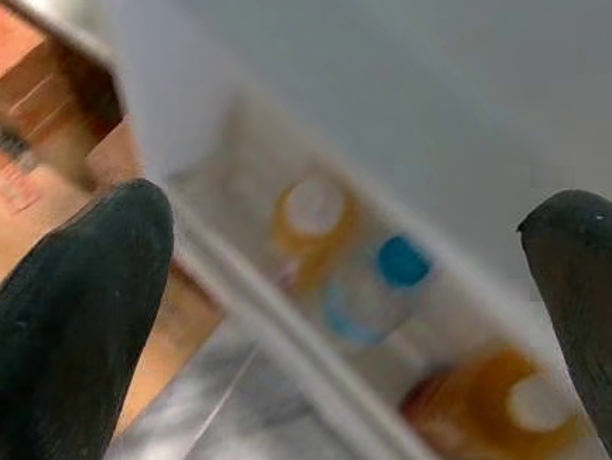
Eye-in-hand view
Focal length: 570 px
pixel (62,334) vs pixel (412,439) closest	pixel (62,334)
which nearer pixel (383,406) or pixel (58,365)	pixel (58,365)
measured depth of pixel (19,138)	31.3 in
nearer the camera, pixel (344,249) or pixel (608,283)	pixel (608,283)
